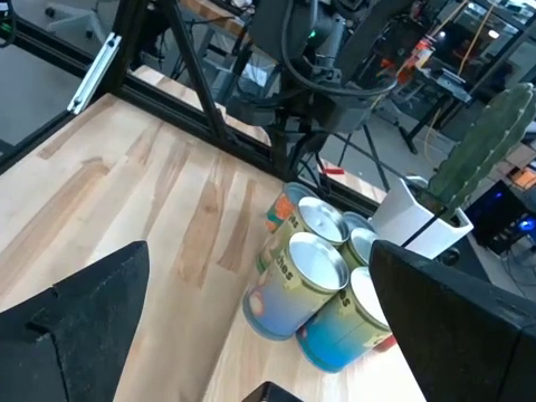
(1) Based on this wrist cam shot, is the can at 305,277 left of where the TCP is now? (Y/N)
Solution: N
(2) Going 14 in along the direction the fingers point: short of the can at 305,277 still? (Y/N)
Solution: N
